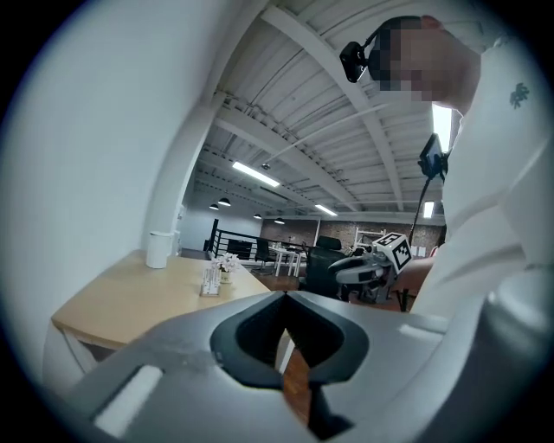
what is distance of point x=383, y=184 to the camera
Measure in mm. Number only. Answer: 2916
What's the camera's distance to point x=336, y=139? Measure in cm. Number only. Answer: 209.8
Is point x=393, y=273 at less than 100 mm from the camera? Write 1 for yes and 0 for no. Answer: 0
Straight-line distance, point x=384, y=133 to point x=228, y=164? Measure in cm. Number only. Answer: 370.2
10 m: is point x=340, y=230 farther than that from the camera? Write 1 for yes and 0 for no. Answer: 0
